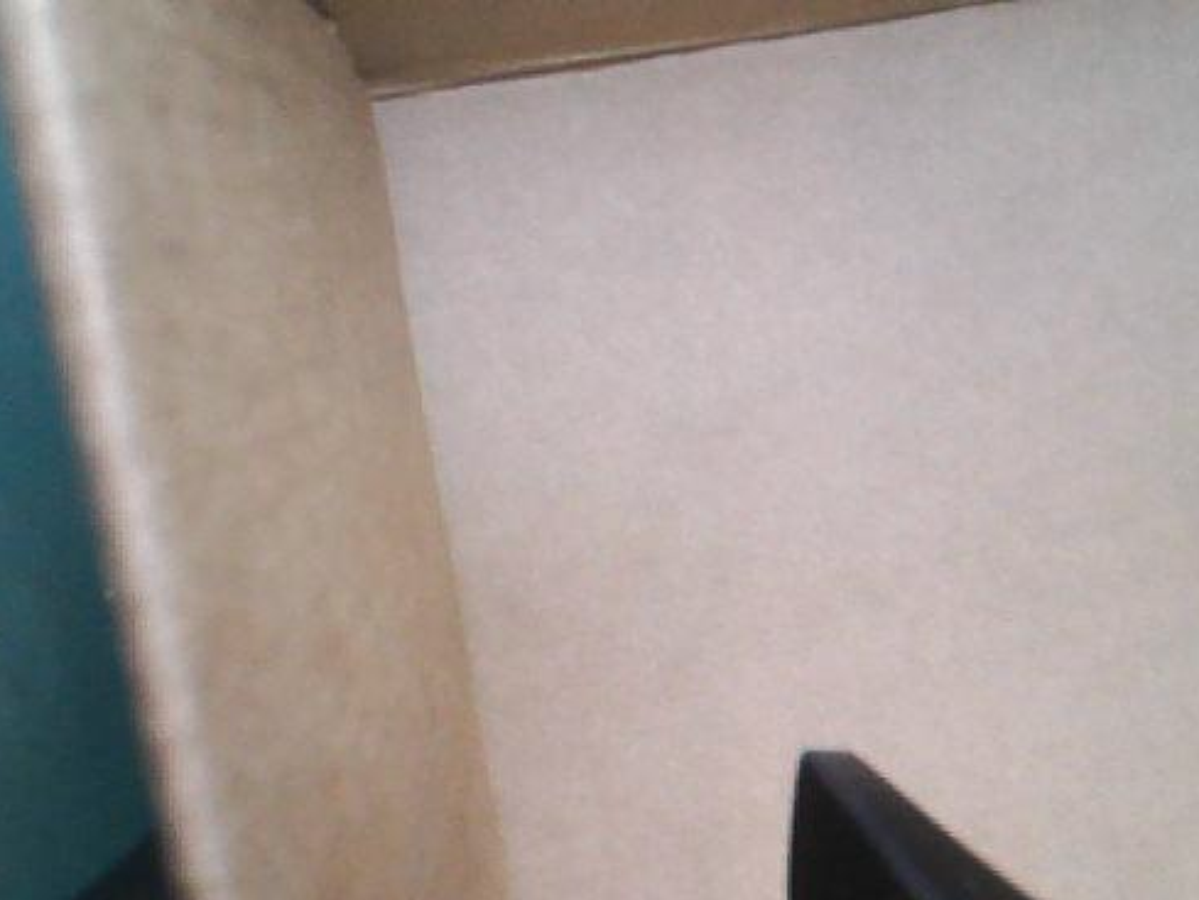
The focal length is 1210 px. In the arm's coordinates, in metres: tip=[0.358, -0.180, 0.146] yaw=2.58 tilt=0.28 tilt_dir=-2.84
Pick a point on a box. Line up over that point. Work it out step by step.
Box: at (866, 403)
Where the gripper would land: (464, 679)
Gap right in the image ≈ 0.062 m
Gap up in the image ≈ 0.039 m
Image right, in the arm's axes = (cos(yaw), sin(yaw)) = (cos(2.58), sin(2.58)) = (-0.846, 0.533)
Image up, in the arm's axes = (-sin(yaw), cos(yaw)) = (-0.533, -0.846)
Move = gap right × image right + gap up × image up = 0.062 × (-0.846, 0.533) + 0.039 × (-0.533, -0.846) = (-0.073, 0.000) m
Target = tip + move = (0.358, -0.180) + (-0.073, 0.000) = (0.285, -0.180) m
Distance to move = √((-0.073)² + 0.000²) = 0.073 m
Already lined up (within 0.02 m)? 0.073 ≥ 0.02, so no
